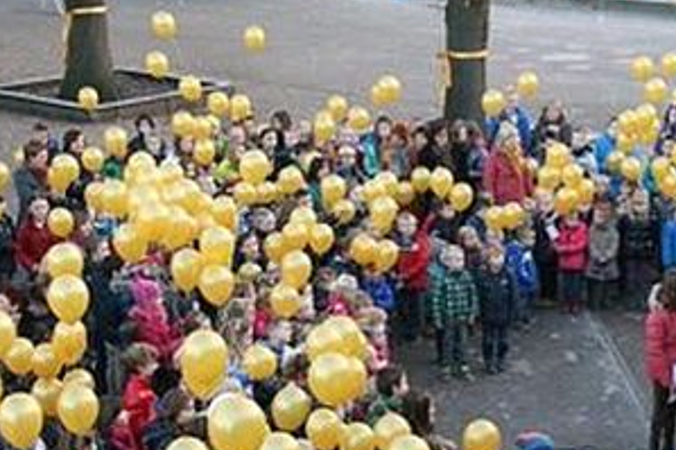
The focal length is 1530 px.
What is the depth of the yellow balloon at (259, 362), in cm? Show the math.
Endpoints: (259, 343), (259, 381)
Actual size ~ 21.2 cm
Size in pixels = 381 - 343 = 38 px
Distance = focal length * actual size / size in pixels = 1530 * 21.2 / 38 = 853.6 cm
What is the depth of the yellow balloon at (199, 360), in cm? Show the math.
Endpoints: (202, 328), (202, 400)
Actual size ~ 36.6 cm
Size in pixels = 400 - 328 = 72 px
Distance = focal length * actual size / size in pixels = 1530 * 36.6 / 72 = 777.8 cm
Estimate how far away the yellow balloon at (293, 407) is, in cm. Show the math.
Endpoints: (291, 382), (292, 432)
Actual size ~ 24.9 cm
Size in pixels = sqrt((292 - 291)**2 + (432 - 382)**2) = 50 px
Distance = focal length * actual size / size in pixels = 1530 * 24.9 / 50 = 761.9 cm
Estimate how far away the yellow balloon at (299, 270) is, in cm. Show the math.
Endpoints: (297, 250), (297, 289)
Actual size ~ 25.2 cm
Size in pixels = 289 - 250 = 39 px
Distance = focal length * actual size / size in pixels = 1530 * 25.2 / 39 = 988.6 cm
